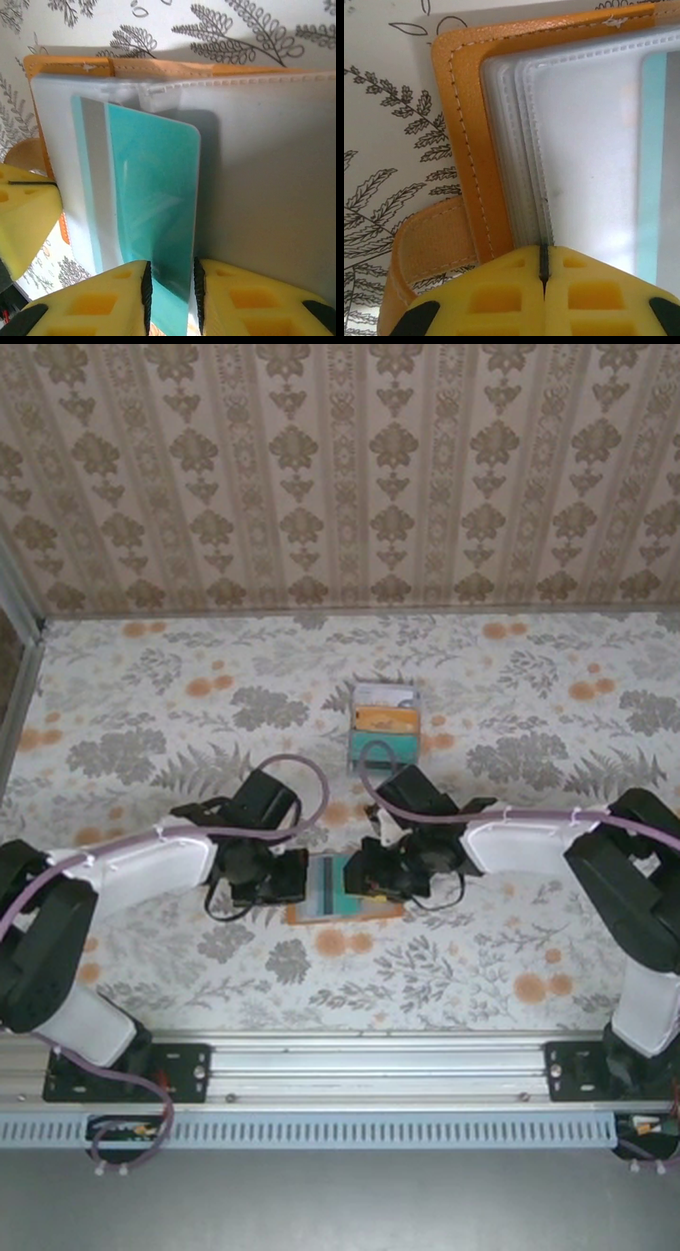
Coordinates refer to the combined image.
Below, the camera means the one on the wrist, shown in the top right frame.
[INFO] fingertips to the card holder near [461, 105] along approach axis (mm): 5
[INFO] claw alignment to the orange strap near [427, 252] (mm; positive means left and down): (31, -5)
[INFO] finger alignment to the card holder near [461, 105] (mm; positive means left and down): (20, -45)
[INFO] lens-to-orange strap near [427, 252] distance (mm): 90
